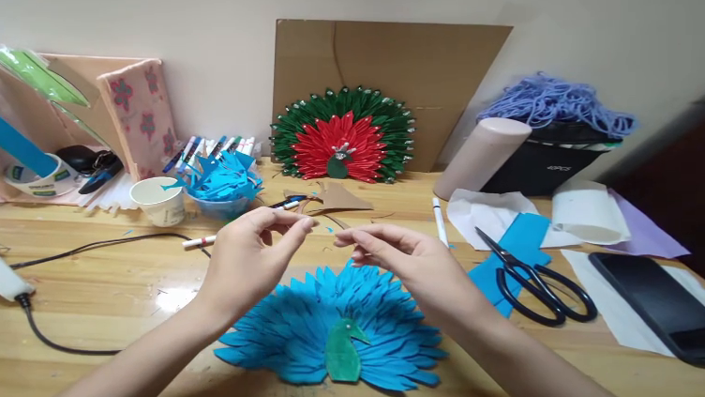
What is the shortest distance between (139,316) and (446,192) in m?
0.495

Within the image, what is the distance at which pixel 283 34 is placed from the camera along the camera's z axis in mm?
386

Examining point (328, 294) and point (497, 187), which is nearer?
point (328, 294)

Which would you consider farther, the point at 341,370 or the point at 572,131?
the point at 572,131

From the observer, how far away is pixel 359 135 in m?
0.509

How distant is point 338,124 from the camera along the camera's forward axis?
1.610 feet

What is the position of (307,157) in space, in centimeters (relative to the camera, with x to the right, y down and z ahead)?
(-8.0, -9.4, 50.8)

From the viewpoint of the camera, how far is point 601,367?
0.377 m

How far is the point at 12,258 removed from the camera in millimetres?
286

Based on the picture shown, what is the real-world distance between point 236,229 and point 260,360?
18.3cm

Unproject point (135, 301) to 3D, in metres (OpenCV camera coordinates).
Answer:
(-0.241, 0.156, 0.291)

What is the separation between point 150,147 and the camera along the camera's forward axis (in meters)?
0.383

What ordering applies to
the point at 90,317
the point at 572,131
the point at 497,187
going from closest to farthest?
the point at 90,317, the point at 572,131, the point at 497,187

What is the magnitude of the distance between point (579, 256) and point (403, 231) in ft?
1.141

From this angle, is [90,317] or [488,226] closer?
[90,317]

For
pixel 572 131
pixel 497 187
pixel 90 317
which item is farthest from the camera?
pixel 497 187

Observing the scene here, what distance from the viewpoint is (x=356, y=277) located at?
37.5cm

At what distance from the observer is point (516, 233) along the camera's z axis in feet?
1.666

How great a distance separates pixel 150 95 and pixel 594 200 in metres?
0.708

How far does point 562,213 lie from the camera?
0.551 m

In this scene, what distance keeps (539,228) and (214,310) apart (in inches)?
19.42

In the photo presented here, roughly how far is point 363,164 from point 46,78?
20.07 inches

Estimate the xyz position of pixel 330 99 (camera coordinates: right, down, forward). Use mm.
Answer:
(-37, -211, 469)
